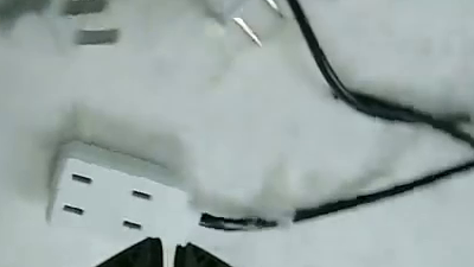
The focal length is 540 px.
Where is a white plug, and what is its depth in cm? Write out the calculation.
Pixel: (108, 191)
Edges: (53, 181), (189, 204)
Size in pixels = sqrt((189 - 53)^2 + (204 - 181)^2) = 138 px
Physical size: about 5.3 cm
Depth = focal length * physical size / size in pixels = 540 * 5.3 / 138 = 20.7 cm
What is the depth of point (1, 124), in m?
0.201
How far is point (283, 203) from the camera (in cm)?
22.2
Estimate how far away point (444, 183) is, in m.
0.227
